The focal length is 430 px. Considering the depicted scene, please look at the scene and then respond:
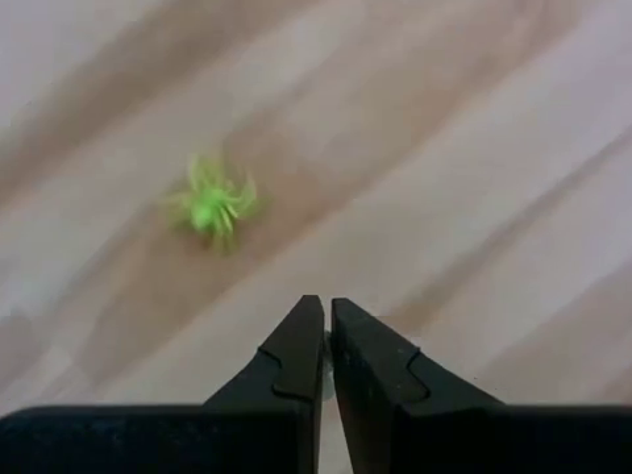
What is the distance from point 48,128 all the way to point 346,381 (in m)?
0.121

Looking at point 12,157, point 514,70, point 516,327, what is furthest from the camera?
point 516,327

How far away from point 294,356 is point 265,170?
87mm

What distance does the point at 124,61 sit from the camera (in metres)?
0.131

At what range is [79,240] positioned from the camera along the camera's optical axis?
141mm

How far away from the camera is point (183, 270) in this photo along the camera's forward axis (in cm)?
14.9

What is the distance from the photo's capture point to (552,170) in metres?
0.164

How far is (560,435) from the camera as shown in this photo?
3.6cm

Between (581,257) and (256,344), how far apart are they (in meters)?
0.133

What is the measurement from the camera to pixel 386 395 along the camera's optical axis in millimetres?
63

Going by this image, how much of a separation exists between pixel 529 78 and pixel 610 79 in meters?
0.031

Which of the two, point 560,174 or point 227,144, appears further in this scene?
point 560,174

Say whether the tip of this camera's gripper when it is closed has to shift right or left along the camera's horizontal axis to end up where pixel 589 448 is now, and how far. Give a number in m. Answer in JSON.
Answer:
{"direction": "right", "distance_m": 0.020}

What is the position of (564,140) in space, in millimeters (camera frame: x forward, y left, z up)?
(162, -91, 36)

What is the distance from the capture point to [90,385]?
154 millimetres

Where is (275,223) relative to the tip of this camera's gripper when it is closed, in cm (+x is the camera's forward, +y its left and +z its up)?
(4.1, 1.7, 2.5)

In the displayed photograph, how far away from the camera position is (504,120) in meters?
0.156

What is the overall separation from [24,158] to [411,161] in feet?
0.428

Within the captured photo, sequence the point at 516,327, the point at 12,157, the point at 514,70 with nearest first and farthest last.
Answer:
1. the point at 12,157
2. the point at 514,70
3. the point at 516,327

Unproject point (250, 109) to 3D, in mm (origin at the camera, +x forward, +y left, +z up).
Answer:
(141, 22, 42)

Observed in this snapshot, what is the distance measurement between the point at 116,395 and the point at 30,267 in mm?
57

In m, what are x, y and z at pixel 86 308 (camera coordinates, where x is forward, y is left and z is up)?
(0.147, 0.082, -0.026)

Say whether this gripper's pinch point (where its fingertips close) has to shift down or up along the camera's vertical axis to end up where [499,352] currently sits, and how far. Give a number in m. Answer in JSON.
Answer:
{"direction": "down", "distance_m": 0.027}

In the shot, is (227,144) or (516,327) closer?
(227,144)

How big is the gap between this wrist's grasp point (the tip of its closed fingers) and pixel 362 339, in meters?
0.030

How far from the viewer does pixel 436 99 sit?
0.493 feet
